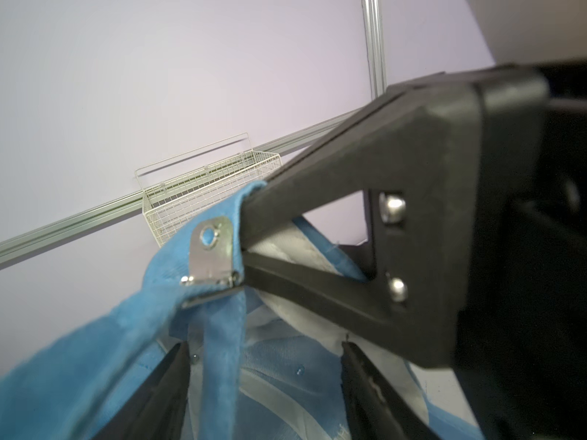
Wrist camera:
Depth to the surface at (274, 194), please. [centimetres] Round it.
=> About 7 centimetres.
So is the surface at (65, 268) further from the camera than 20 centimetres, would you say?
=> Yes.
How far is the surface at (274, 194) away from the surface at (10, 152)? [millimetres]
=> About 589 millimetres.
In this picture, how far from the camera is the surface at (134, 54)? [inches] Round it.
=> About 17 inches.
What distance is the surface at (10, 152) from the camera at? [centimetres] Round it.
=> About 38 centimetres.
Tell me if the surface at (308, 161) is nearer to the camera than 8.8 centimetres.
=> Yes.
